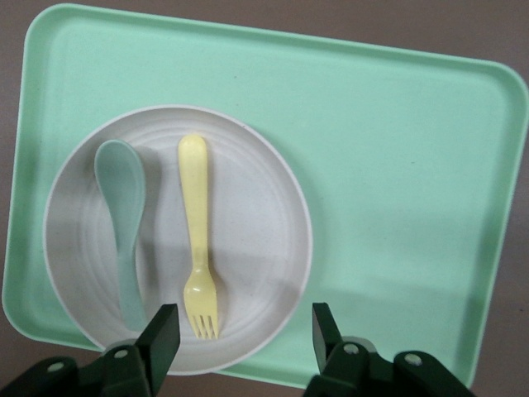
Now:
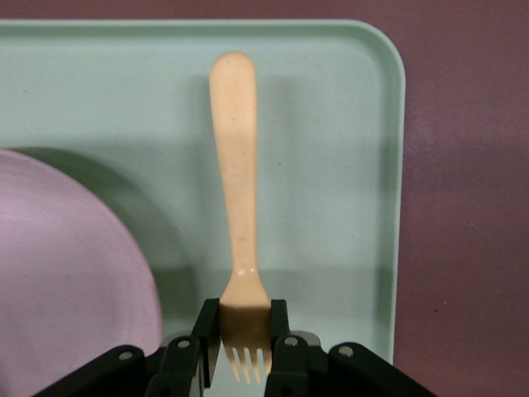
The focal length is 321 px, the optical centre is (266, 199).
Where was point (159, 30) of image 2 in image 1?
[342, 48]
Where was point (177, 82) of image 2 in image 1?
[347, 88]
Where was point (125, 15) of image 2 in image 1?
[317, 34]
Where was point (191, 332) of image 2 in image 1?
on the gripper
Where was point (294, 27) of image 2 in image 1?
[445, 62]
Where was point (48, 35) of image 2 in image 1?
[261, 41]
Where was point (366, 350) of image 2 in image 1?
on the gripper
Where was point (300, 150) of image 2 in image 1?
[430, 155]
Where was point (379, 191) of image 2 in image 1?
[488, 198]
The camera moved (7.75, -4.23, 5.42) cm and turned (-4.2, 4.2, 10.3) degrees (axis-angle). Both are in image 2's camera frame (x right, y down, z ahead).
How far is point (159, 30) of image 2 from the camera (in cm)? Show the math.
Match in image 1: (342, 48)
Lens distortion: small
Corrected for the turn = (342, 48) rotated by (4.2, -4.2, -10.3) degrees = (289, 11)
Disparity in x = 289 - 159 = 130 px
Pixels from centre = 289 - 266 = 23 px
Depth = (focal length * move right - pixels from centre * move ahead) / disparity = (321 * 7.75 - 23 * 5.42) / 130 = (2487.75 - 124.66) / 130 = 2363.09 / 130 = 18.2 cm
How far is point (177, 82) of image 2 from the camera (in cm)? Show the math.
Match in image 1: (347, 88)
Lens distortion: small
Corrected for the turn = (347, 88) rotated by (4.2, -4.2, -10.3) degrees = (301, 52)
Disparity in x = 301 - 177 = 124 px
Pixels from centre = 301 - 266 = 35 px
Depth = (focal length * move right - pixels from centre * move ahead) / disparity = (321 * 7.75 - 35 * 5.42) / 124 = (2487.75 - 189.7) / 124 = 2298.05 / 124 = 18.5 cm
